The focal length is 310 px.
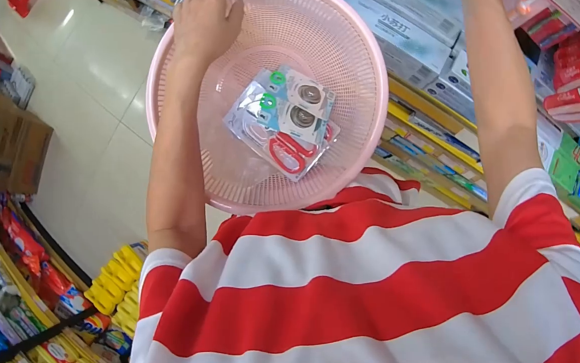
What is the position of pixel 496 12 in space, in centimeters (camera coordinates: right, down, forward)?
(20.8, -17.4, 23.2)

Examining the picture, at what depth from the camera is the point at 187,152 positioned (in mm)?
327

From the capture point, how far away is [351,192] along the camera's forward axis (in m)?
0.41

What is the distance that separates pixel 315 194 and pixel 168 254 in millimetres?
212

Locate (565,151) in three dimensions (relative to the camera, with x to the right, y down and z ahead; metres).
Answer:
(0.585, -0.049, 0.467)

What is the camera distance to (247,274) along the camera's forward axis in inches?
9.82

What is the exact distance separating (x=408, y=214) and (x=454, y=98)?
0.33m

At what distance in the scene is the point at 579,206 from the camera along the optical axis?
1.587ft

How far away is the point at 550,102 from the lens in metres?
0.37

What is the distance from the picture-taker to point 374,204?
32.7 cm

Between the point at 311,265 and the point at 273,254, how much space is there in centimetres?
3.7

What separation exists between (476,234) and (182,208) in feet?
0.98

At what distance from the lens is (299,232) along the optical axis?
11.45 inches

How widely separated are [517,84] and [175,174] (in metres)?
0.38

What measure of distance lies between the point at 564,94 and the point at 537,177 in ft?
0.91

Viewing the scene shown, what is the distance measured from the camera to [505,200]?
234 millimetres

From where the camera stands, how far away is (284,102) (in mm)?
436

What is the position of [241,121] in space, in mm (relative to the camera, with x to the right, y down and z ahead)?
(-75, -87, 456)
